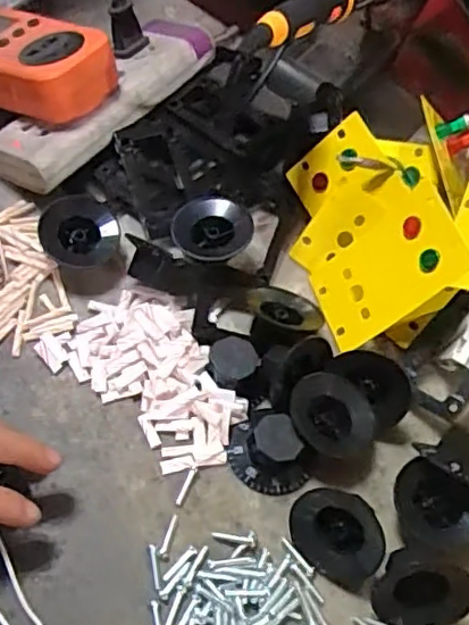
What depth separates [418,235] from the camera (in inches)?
15.22

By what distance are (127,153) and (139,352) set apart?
142mm

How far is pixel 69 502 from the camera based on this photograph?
13.42 inches

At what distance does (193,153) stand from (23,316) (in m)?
0.164

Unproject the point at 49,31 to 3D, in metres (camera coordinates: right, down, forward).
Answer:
(-0.119, -0.179, 0.433)

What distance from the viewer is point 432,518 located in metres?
0.356

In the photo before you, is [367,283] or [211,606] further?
[367,283]

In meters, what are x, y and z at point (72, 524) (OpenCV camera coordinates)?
(-0.084, 0.110, 0.333)

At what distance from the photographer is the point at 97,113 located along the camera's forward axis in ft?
1.393

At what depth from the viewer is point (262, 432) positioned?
0.359m

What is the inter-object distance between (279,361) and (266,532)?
9.1cm

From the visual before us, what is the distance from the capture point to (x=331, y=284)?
0.429 m

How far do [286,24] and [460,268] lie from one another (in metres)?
0.156

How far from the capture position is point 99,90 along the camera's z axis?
415 millimetres

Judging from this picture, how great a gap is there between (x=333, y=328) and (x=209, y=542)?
0.152 meters

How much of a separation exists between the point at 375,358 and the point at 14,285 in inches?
8.36

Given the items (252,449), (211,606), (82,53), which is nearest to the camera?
(211,606)

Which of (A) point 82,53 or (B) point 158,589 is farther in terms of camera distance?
(A) point 82,53

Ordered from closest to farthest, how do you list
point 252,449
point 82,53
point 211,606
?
point 211,606 < point 252,449 < point 82,53

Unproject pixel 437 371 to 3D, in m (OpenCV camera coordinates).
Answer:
(0.119, 0.036, 0.413)

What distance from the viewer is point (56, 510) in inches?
13.35

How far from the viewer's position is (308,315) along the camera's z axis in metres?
0.396

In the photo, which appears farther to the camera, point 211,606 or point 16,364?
point 16,364
